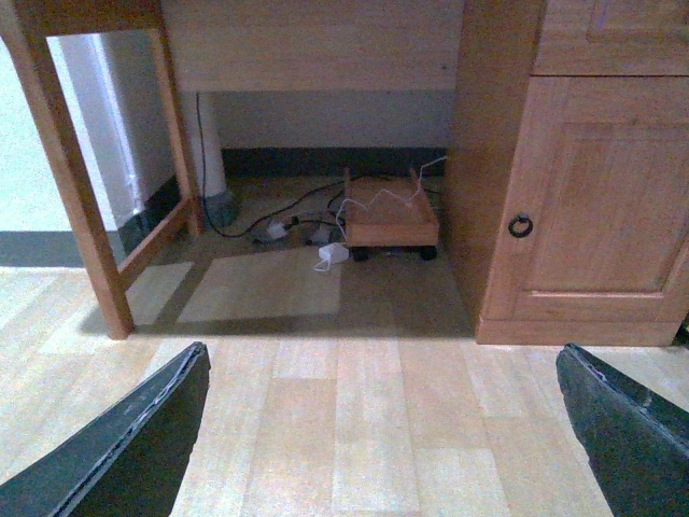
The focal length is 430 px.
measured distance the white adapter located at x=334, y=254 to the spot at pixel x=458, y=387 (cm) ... 52.2
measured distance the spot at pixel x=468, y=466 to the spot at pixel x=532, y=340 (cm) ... 35.2
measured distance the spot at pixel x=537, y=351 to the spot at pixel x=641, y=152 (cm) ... 41.5
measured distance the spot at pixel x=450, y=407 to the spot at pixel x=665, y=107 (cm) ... 59.9
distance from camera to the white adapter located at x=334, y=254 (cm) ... 118.8
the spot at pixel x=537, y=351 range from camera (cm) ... 87.7
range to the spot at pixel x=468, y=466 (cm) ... 66.1
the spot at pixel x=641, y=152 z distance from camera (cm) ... 70.3
